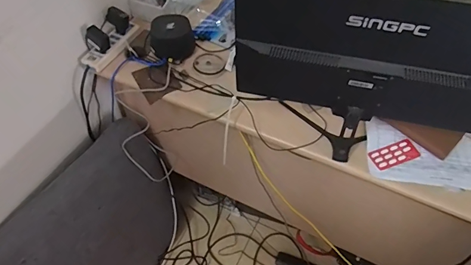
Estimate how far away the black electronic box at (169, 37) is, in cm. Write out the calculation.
Opposite edges: (174, 14), (174, 60)
Real size ~ 12.1 cm
Size in the image = 60 - 14 = 46 px
Focal length ~ 370 px
Depth = focal length * real size / size in the image = 370 * 12.1 / 46 = 97.3 cm
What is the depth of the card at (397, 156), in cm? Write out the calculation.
Opposite edges: (372, 163), (415, 147)
Real size ~ 10.0 cm
Size in the image = sqrt((415 - 372)**2 + (163 - 147)**2) = 46 px
Depth = focal length * real size / size in the image = 370 * 10.0 / 46 = 80.4 cm
